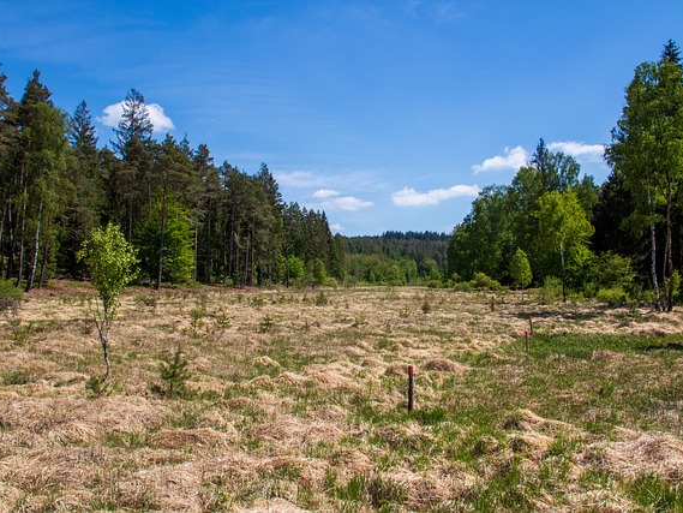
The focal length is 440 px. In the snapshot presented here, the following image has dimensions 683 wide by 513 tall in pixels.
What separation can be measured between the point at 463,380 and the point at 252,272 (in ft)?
212

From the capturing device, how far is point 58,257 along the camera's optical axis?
5104cm

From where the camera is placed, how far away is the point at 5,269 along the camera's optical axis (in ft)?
138

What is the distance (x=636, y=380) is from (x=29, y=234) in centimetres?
4144

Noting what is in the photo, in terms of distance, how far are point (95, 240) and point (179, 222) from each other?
42.7 meters

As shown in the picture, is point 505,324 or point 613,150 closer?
point 505,324

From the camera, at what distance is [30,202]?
3600 centimetres

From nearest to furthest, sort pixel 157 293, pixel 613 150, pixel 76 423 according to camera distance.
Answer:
pixel 76 423 → pixel 613 150 → pixel 157 293

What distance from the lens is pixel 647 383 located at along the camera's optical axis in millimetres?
11941

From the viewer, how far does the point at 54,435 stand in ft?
25.1

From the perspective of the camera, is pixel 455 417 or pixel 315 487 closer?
pixel 315 487

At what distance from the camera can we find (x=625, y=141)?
3105cm

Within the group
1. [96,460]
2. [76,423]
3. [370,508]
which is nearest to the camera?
[370,508]

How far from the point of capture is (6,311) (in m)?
25.5

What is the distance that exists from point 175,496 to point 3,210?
45.4 meters

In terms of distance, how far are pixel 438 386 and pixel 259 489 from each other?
7.51 metres

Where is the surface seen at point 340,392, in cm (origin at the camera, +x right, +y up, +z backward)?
(-3, -355, -1156)

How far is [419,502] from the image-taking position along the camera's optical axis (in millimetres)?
5708

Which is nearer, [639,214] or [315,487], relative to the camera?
[315,487]

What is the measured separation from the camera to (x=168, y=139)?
48662 mm

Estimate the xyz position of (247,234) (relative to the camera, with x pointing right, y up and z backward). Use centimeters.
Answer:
(-1510, 347, -7165)

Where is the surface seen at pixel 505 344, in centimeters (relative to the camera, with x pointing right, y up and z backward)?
(729, -389, -1954)

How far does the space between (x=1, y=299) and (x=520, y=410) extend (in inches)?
1107
